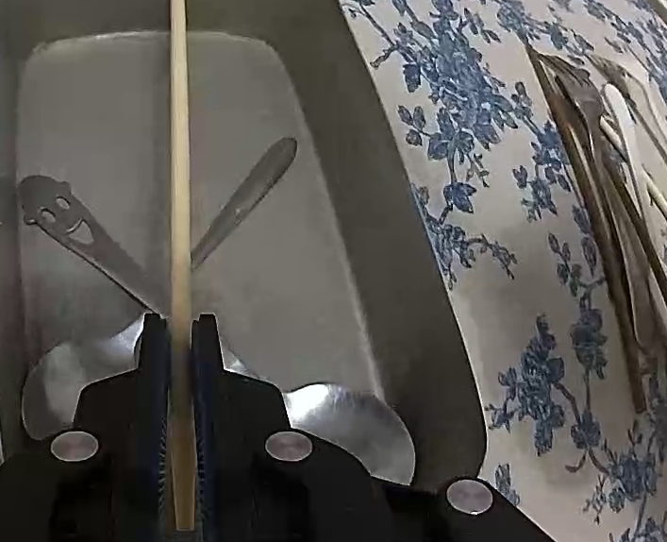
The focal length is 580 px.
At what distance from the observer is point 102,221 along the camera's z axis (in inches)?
7.44

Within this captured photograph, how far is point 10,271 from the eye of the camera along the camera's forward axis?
15.2cm

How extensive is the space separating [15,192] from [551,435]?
23.0 cm

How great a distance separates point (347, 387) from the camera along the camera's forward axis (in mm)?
199

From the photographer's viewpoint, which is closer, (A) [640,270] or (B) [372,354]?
(B) [372,354]

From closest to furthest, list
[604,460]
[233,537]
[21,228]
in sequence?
[233,537], [21,228], [604,460]

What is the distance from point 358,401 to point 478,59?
0.200 meters

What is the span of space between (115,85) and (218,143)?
48mm

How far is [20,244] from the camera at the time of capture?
0.174 meters

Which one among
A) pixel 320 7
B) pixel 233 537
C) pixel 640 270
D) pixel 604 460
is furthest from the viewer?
pixel 640 270

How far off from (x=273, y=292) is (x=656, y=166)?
0.875ft

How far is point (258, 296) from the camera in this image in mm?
201

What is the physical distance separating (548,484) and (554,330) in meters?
0.066

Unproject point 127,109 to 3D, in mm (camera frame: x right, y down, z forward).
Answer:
(-79, -63, 208)

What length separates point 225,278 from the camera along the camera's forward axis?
199 millimetres

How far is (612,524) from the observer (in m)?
0.223

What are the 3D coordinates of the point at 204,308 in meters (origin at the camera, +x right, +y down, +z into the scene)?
(-0.043, 0.013, 0.192)

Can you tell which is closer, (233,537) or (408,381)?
(233,537)

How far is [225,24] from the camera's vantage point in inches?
9.14

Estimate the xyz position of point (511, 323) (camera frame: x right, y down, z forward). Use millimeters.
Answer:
(76, 23, 238)

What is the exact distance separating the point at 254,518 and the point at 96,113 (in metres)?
0.178

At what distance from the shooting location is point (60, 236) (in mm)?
181

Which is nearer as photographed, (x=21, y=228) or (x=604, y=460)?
(x=21, y=228)
